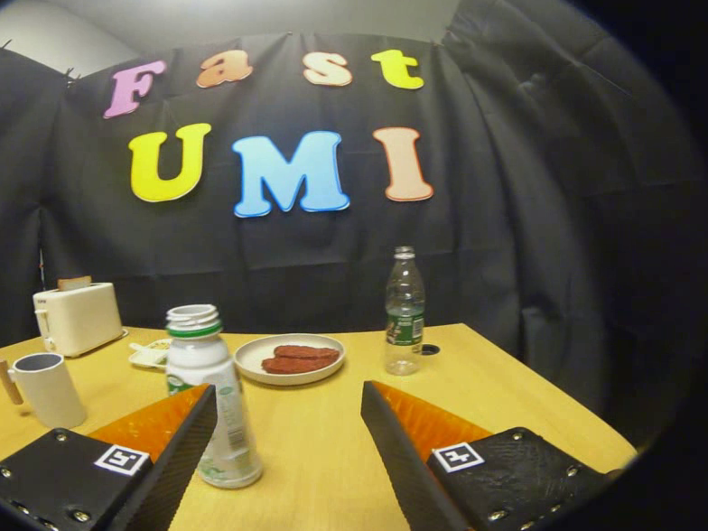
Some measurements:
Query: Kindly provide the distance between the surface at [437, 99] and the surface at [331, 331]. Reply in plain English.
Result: Straight line: 104.1 cm.
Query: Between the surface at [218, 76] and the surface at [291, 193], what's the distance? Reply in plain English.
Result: Estimated: 67.6 cm.
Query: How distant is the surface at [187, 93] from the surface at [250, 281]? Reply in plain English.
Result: The distance is about 89.2 cm.
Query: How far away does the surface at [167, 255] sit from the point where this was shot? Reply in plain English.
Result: Somewhere near 81.7 cm.
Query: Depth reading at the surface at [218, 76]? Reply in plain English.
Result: Looks like 84.0 cm.
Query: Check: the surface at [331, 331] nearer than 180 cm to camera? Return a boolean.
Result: True
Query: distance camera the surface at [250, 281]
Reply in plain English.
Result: Roughly 85.1 cm from the viewpoint.
